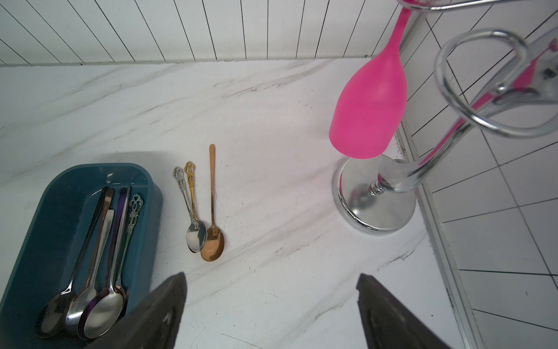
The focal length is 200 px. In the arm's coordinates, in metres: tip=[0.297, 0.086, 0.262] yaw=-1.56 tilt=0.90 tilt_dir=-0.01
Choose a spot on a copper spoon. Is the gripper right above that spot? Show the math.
Copper spoon: at (212, 251)
Spot straight below the gripper: (267, 276)
Offset right in the image ≈ -0.089 m
Offset up in the image ≈ 0.034 m
Image right, in the arm's axes = (cos(yaw), sin(yaw)) = (cos(-1.56), sin(-1.56)) = (0.011, -1.000)
Image up, in the arm's axes = (-sin(yaw), cos(yaw)) = (1.000, 0.011)
Move = offset right · image right + offset up · image up = -0.089 · (0.011, -1.000) + 0.034 · (1.000, 0.011) = (0.033, 0.089) m
New position = tip + move = (0.297, 0.086) + (0.033, 0.089) = (0.330, 0.175) m
Distance to move = √(0.033² + 0.089²) = 0.095 m
Lined up (within 0.02 m)? 0.095 ≥ 0.02, so no
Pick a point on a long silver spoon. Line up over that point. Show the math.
Long silver spoon: at (49, 324)
Spot straight below the gripper: (267, 276)
Offset right in the image ≈ -0.303 m
Offset up in the image ≈ -0.058 m
Image right, in the arm's axes = (cos(yaw), sin(yaw)) = (cos(-1.56), sin(-1.56)) = (0.011, -1.000)
Image up, in the arm's axes = (-sin(yaw), cos(yaw)) = (1.000, 0.011)
Move = offset right · image right + offset up · image up = -0.303 · (0.011, -1.000) + (-0.058) · (1.000, 0.011) = (-0.061, 0.302) m
New position = tip + move = (0.297, 0.086) + (-0.061, 0.302) = (0.236, 0.388) m
Distance to move = √((-0.061)² + 0.302²) = 0.308 m
Lined up before moving (within 0.02 m)? 0.308 ≥ 0.02, so no
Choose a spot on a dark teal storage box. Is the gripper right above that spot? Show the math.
Dark teal storage box: at (53, 241)
Spot straight below the gripper: (267, 276)
Offset right in the image ≈ -0.334 m
Offset up in the image ≈ 0.044 m
Image right, in the arm's axes = (cos(yaw), sin(yaw)) = (cos(-1.56), sin(-1.56)) = (0.011, -1.000)
Image up, in the arm's axes = (-sin(yaw), cos(yaw)) = (1.000, 0.011)
Move = offset right · image right + offset up · image up = -0.334 · (0.011, -1.000) + 0.044 · (1.000, 0.011) = (0.040, 0.334) m
New position = tip + move = (0.297, 0.086) + (0.040, 0.334) = (0.337, 0.420) m
Distance to move = √(0.040² + 0.334²) = 0.336 m
Lined up (within 0.02 m)? 0.336 ≥ 0.02, so no
